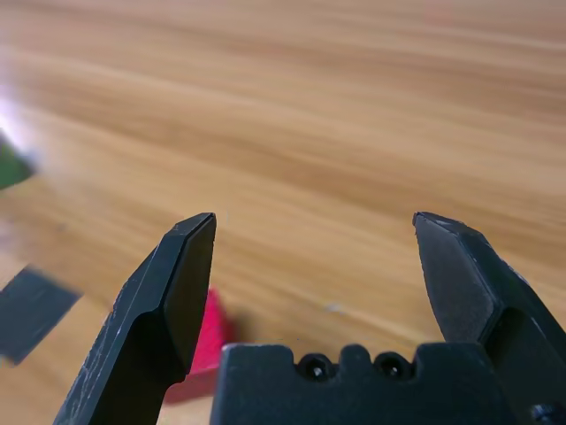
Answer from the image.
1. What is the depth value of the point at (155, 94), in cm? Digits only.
37.1
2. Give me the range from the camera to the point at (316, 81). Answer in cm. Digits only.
36.2
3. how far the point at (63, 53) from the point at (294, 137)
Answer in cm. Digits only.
36.0
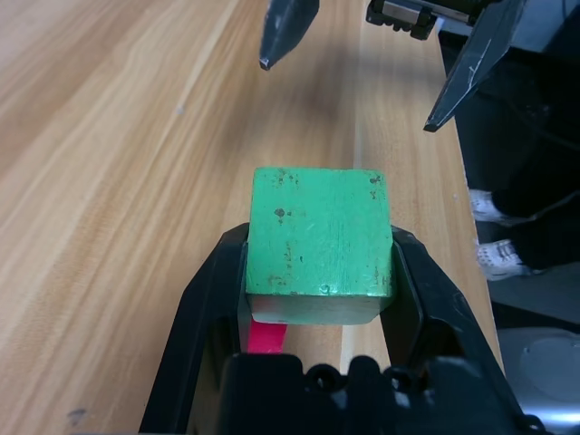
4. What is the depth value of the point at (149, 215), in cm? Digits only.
22.1
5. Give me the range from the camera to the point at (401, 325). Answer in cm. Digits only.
9.1
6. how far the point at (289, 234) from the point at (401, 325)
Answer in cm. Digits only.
3.9
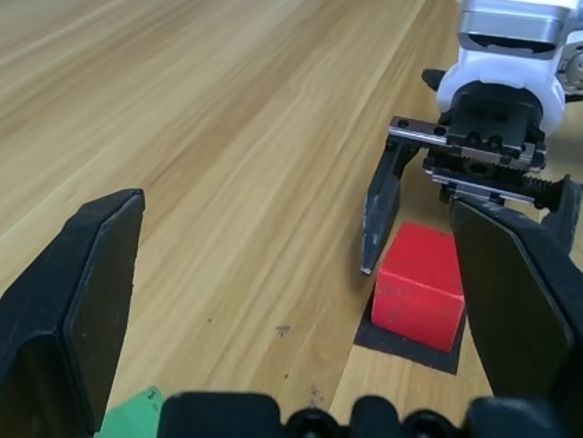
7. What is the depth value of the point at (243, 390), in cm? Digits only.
25.4
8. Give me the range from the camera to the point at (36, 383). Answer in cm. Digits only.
7.6
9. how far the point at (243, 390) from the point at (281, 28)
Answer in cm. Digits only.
46.7
